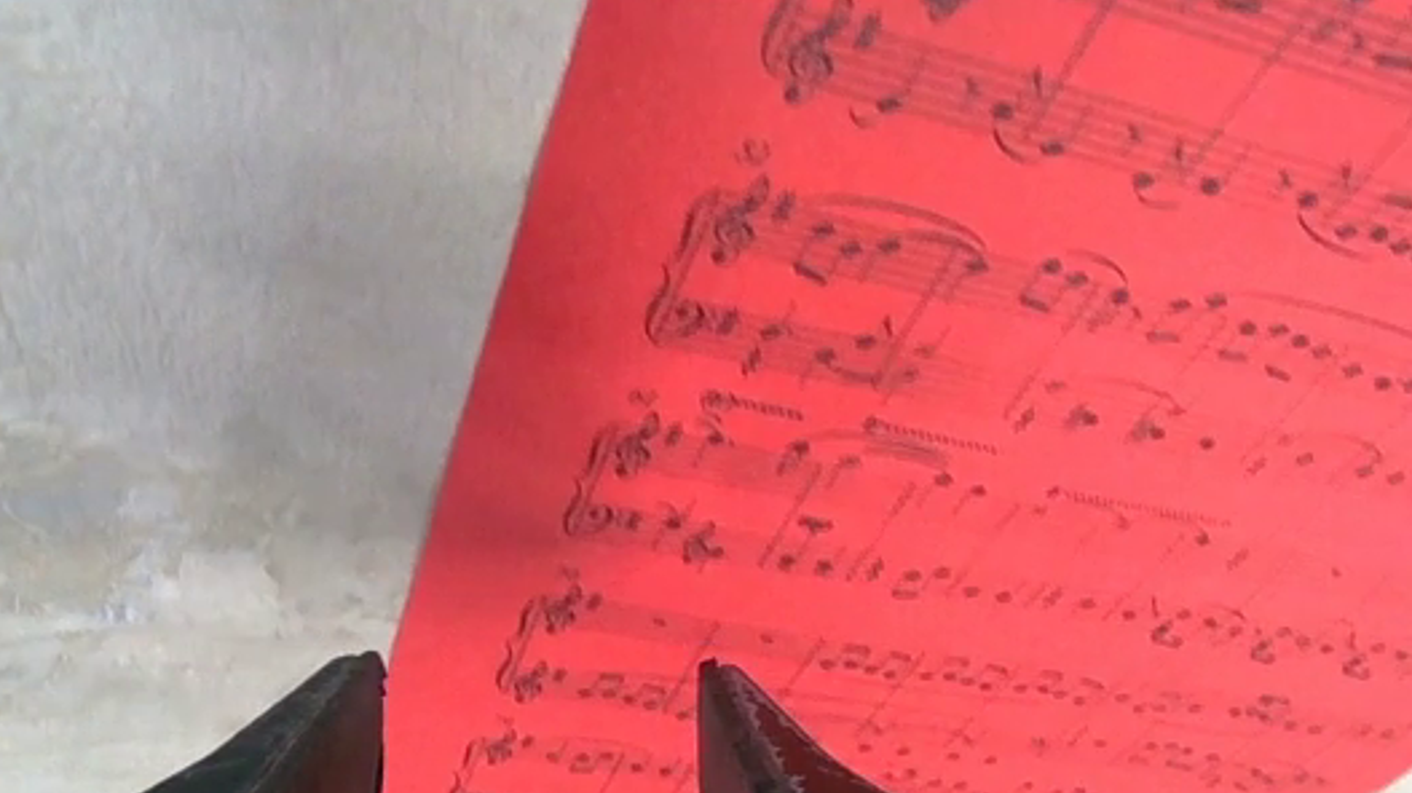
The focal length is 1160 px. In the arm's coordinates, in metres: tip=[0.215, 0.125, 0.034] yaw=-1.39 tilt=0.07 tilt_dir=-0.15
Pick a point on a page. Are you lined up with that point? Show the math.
Page: pixel (1097, 381)
Spot straight below the gripper: (539, 515)
Offset right in the image ≈ 0.076 m
Offset up in the image ≈ 0.025 m
Image right, in the arm's axes = (cos(yaw), sin(yaw)) = (cos(-1.39), sin(-1.39)) = (0.180, -0.984)
Image up, in the arm's axes = (-sin(yaw), cos(yaw)) = (0.984, 0.180)
Move = offset right * image right + offset up * image up = 0.076 * (0.180, -0.984) + 0.025 * (0.984, 0.180) = (0.038, -0.070) m
Goal = tip + move = (0.215, 0.125) + (0.038, -0.070) = (0.253, 0.055) m
Length of the move = sqrt(0.038^2 + (-0.070)^2) = 0.080 m
Lined up (within 0.02 m)? 0.080 >= 0.02, so no
